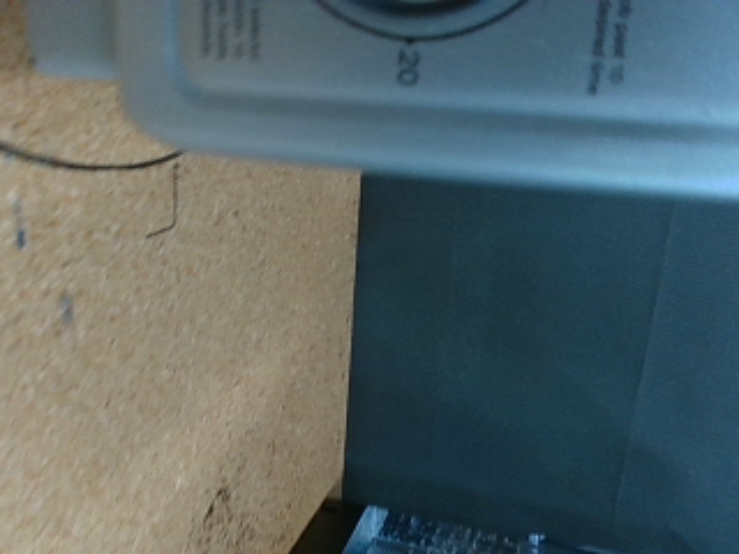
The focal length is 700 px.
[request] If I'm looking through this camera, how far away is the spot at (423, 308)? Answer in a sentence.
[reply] Looking through the camera, the spot at (423, 308) is about 47.9 cm away.
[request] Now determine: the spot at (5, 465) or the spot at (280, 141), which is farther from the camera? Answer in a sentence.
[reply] Out of the spot at (5, 465) and the spot at (280, 141), the one further from the camera is the spot at (5, 465).
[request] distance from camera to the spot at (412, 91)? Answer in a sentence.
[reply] From the viewpoint of this photo, the spot at (412, 91) is 9.3 cm away.
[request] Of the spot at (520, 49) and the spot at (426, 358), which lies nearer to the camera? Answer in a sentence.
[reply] Looking at the spot at (520, 49) and the spot at (426, 358), what sits nearer the lens is the spot at (520, 49).
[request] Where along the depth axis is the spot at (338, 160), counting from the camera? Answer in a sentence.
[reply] The distance from the camera to the spot at (338, 160) comes out to 9.7 cm.
